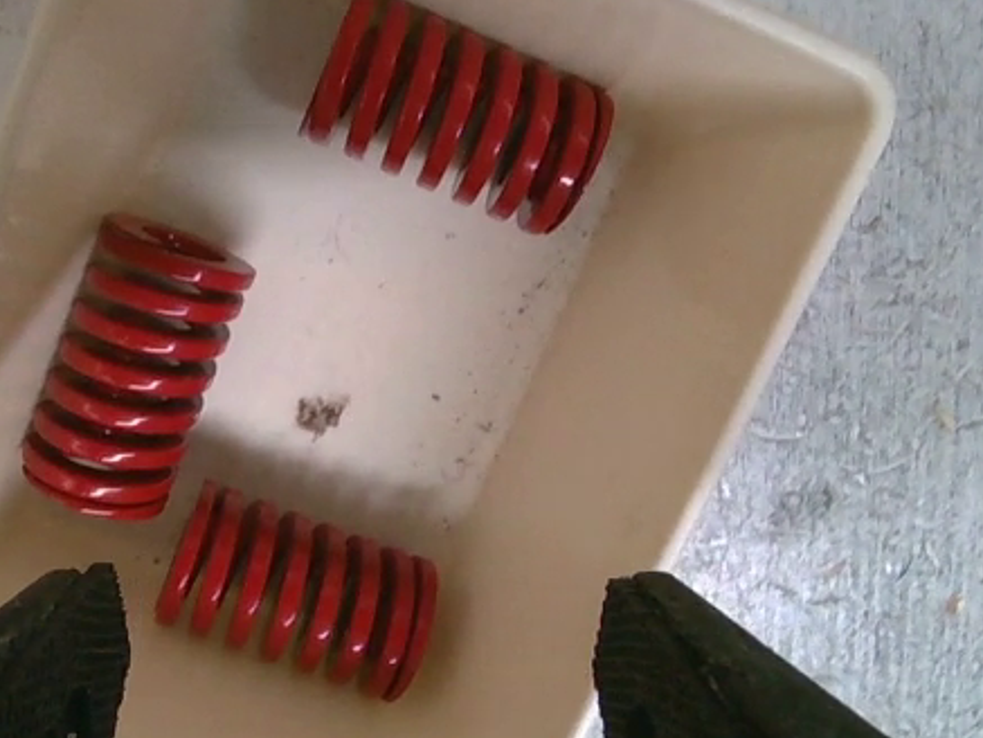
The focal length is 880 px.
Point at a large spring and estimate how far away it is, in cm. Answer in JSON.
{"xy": [419, 79], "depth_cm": 15.1}
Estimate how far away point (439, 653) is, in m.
0.181
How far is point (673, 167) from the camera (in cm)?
16.3
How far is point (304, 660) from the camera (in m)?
0.171
